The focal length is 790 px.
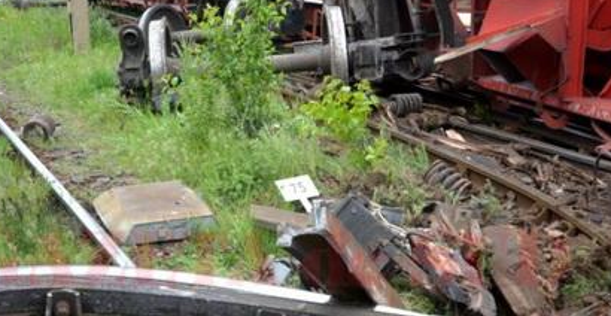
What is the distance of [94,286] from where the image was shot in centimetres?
229

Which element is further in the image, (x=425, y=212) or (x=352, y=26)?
(x=352, y=26)

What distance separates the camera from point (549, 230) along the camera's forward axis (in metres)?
4.36

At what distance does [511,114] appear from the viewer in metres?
7.48

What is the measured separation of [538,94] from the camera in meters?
6.49

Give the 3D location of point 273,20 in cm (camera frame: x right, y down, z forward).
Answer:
(-25, -107, 612)

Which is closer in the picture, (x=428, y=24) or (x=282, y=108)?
(x=282, y=108)

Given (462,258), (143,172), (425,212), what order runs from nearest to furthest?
(462,258) < (425,212) < (143,172)

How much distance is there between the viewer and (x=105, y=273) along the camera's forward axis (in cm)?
237

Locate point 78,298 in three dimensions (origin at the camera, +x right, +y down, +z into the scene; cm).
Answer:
(-65, 41, 224)

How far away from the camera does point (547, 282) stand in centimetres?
349

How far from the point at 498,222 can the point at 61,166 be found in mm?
3294

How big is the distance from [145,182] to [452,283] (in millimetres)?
2854

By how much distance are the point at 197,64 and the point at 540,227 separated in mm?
3085

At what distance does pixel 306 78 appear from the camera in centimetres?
1017

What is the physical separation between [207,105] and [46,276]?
150 inches

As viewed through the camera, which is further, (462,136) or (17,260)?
(462,136)

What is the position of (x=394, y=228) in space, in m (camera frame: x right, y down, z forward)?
(0.41, 0.33, 3.64)

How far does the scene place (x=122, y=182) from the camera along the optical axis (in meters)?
5.54

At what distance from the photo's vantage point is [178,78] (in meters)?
6.68

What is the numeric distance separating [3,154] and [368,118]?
3187 mm

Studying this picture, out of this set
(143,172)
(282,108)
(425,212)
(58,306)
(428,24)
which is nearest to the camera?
(58,306)

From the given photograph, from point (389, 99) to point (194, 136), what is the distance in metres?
2.44
